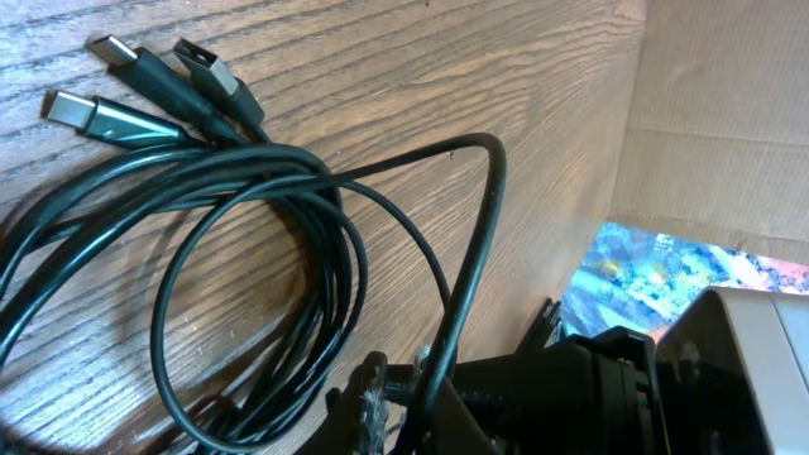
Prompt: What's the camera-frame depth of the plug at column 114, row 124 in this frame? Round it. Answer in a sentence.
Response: By my estimate, the plug at column 114, row 124 is 4 inches from the camera.

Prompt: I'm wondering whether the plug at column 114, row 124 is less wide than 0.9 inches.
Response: Yep.

